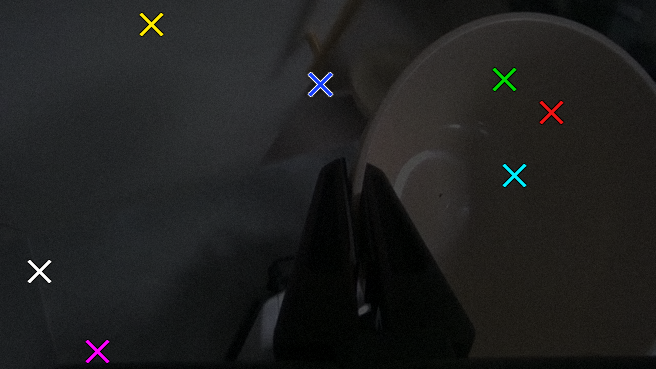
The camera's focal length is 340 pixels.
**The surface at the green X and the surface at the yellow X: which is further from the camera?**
surface at the yellow X

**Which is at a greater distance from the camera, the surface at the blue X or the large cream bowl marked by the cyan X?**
surface at the blue X

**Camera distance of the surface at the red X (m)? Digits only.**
0.153

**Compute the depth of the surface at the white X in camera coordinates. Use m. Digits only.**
0.645

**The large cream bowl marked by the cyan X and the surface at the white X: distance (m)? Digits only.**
0.830

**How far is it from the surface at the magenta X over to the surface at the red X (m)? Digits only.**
0.831

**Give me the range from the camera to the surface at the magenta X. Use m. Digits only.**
0.653

